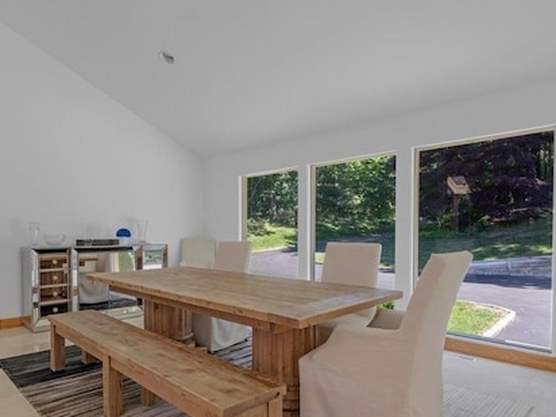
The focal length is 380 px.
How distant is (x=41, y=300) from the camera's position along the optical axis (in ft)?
12.3

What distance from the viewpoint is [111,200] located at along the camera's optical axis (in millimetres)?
4743

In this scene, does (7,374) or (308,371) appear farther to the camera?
(7,374)

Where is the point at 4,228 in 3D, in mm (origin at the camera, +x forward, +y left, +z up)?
(3774, 2989, -216)

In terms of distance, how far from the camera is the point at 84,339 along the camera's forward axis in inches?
86.5

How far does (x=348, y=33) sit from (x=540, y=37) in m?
1.25

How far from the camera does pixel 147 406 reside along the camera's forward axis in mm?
2162

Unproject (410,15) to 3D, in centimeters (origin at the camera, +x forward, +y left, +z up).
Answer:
(284, -88, 130)

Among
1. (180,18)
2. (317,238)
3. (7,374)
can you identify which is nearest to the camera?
(7,374)

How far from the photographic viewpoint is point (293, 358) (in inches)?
80.5

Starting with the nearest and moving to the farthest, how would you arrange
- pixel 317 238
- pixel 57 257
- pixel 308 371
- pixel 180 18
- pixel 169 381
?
pixel 169 381, pixel 308 371, pixel 180 18, pixel 57 257, pixel 317 238

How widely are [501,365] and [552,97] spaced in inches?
84.1

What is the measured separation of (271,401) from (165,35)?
3.29m

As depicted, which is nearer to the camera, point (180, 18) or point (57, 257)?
point (180, 18)

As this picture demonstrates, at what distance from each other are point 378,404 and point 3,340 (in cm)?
355

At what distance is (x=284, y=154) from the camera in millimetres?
4936

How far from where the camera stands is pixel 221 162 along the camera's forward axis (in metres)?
5.73

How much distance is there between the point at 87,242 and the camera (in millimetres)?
4178

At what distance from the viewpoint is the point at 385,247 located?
4049 mm

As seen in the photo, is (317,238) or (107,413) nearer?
(107,413)

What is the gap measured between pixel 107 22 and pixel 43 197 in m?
2.03

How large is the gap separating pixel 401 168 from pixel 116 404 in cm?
326

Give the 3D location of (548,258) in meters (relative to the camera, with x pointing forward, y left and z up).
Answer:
(3.34, -2.16, -0.42)
